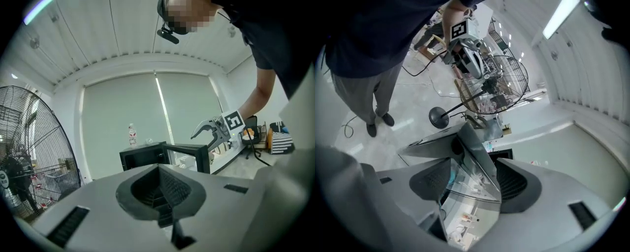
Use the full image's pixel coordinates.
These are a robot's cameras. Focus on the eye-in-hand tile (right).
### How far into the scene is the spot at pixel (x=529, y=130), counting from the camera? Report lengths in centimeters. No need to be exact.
~142 cm

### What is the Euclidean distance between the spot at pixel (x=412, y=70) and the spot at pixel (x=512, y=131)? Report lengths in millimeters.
~2530 mm

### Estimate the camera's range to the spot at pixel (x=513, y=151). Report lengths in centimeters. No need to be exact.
~140 cm

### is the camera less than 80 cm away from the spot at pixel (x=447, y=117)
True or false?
False

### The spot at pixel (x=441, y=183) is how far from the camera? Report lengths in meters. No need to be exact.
~0.07 m

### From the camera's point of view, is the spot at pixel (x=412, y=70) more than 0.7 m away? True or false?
True

